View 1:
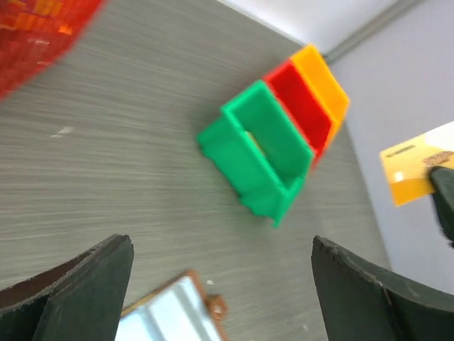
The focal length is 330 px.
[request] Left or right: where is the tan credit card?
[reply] right
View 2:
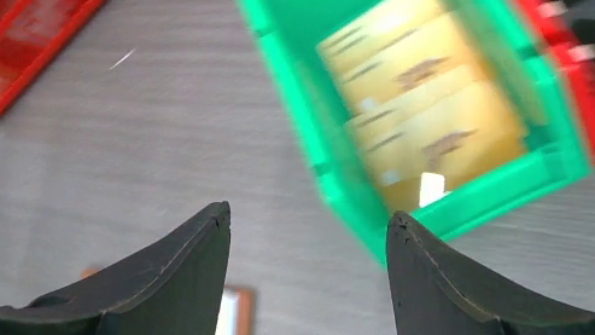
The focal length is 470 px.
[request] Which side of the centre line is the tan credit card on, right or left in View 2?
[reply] right
